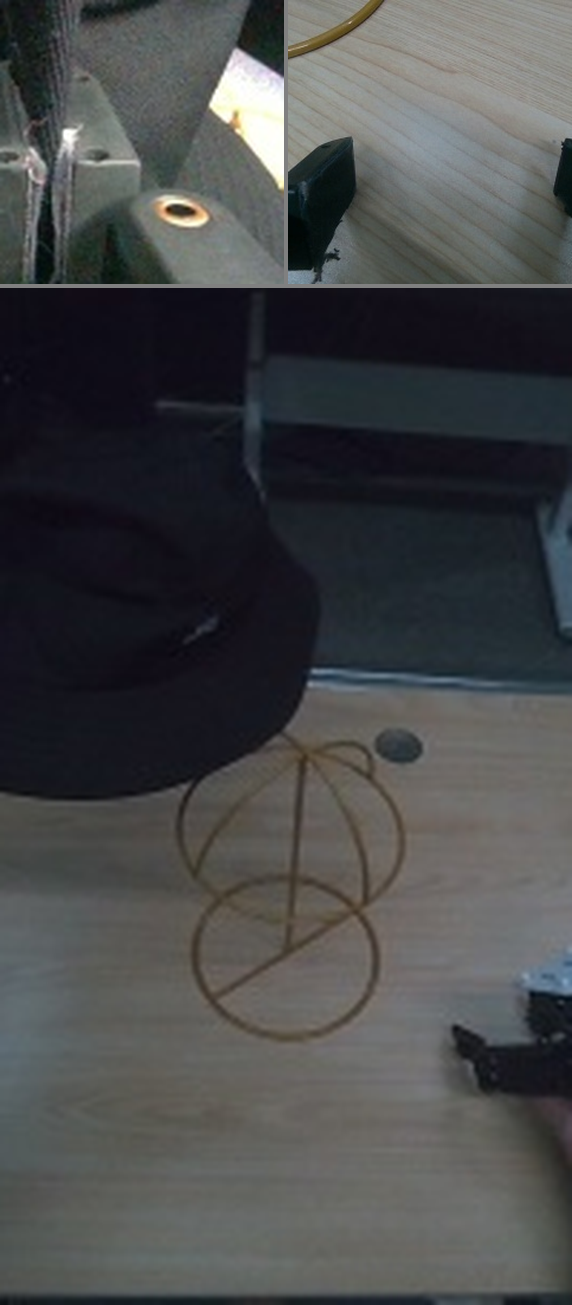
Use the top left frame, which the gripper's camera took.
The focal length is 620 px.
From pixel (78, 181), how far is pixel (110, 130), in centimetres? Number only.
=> 1
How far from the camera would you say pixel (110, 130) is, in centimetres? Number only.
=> 9
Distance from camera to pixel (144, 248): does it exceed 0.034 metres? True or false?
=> true
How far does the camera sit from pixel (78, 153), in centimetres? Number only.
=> 9
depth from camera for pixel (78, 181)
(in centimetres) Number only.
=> 8
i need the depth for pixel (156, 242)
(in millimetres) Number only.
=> 74
